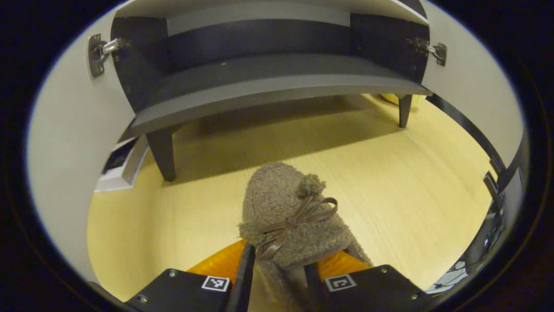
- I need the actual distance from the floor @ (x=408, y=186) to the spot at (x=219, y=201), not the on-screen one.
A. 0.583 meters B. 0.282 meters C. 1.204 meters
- B
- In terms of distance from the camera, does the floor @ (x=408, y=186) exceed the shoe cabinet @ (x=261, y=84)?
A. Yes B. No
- A
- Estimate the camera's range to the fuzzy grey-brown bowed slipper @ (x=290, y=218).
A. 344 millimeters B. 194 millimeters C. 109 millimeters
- C
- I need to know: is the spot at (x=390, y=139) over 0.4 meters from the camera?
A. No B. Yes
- A
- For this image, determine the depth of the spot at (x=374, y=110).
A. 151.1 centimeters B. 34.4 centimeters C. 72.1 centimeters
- B
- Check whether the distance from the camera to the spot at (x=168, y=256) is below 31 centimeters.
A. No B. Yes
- B
